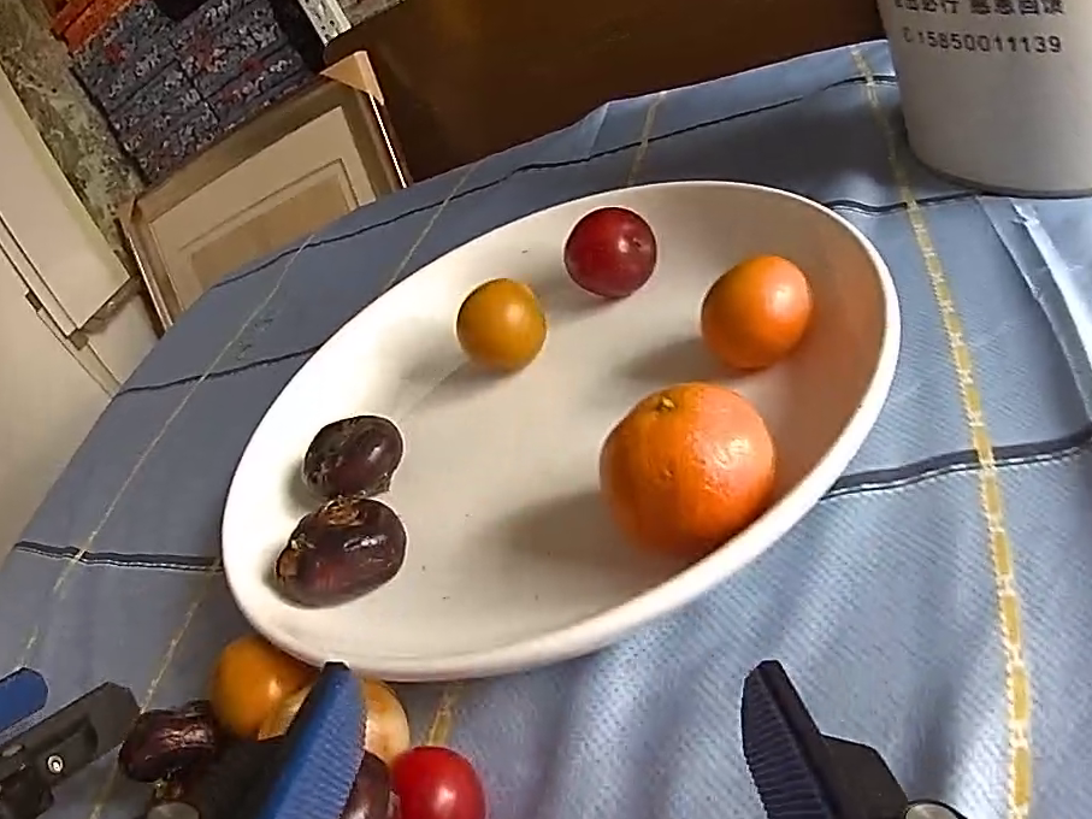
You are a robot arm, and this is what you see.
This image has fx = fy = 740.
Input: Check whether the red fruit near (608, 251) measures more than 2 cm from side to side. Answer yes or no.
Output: yes
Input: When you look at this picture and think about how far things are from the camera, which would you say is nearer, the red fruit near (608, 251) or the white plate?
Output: the white plate
